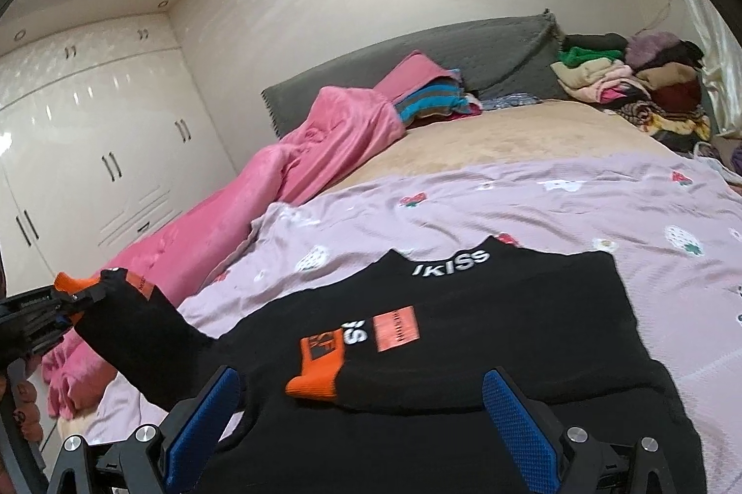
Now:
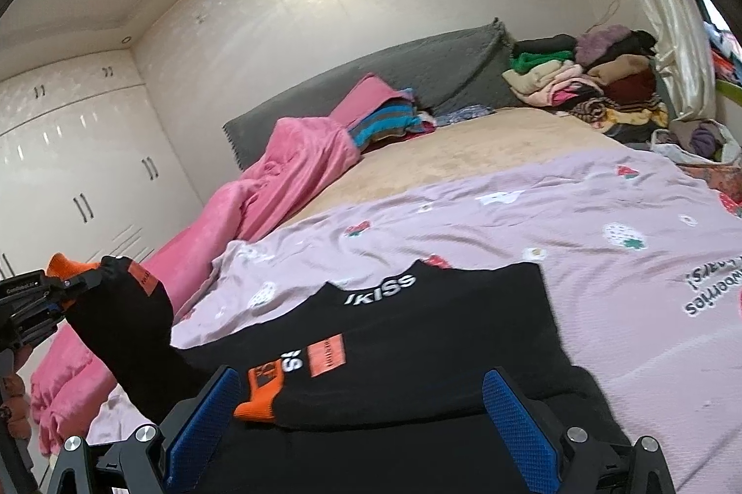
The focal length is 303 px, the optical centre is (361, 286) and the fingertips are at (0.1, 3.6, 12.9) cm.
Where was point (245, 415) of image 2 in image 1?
[298, 391]
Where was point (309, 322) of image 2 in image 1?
[372, 291]
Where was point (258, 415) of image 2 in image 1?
[315, 392]
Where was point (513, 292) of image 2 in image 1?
[590, 280]
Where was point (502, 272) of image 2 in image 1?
[578, 258]
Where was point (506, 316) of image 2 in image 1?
[588, 303]
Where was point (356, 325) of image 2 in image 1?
[427, 299]
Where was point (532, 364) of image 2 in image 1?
[610, 355]
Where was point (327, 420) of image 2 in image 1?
[399, 402]
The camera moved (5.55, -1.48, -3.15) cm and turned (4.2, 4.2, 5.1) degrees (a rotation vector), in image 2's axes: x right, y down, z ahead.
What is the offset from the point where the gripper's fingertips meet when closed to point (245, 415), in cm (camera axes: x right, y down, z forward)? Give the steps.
Same point in image 1: (298, 391)
Lens distortion: too large to triangulate
Depth by eye ≈ 27.6 cm
Right of the camera ≈ -12.0 cm
Down from the camera ≈ 13.3 cm
Offset = (right, down, depth) - fingertips = (-12.0, 13.3, 27.6) - (0.1, 3.6, 12.9) = (-12.1, 9.7, 14.7) cm
Would closing now pinch that exact spot? no
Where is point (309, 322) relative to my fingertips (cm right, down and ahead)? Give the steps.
Same point in image 1: (372, 291)
Lens distortion: small
Without the rotation = (372, 291) rotated by (-4.2, -4.2, -5.1) degrees = (351, 313)
Shift in x = 351 - 309 = 42 px
Pixels from centre = 351 - 361 = -10 px
Depth = (focal length · move right - pixels from centre · move ahead) / shift = (303 · 5.55 - (-10) · (-3.15)) / 42 = (1681.65 - 31.5) / 42 = 1650.15 / 42 = 39.3 cm
Right of the camera ≈ -6.9 cm
Down from the camera ≈ 4.7 cm
Offset = (right, down, depth) - fingertips = (-6.9, 4.7, 39.3) - (0.1, 3.6, 12.9) = (-7.0, 1.1, 26.4) cm
Would closing now pinch that exact spot? no
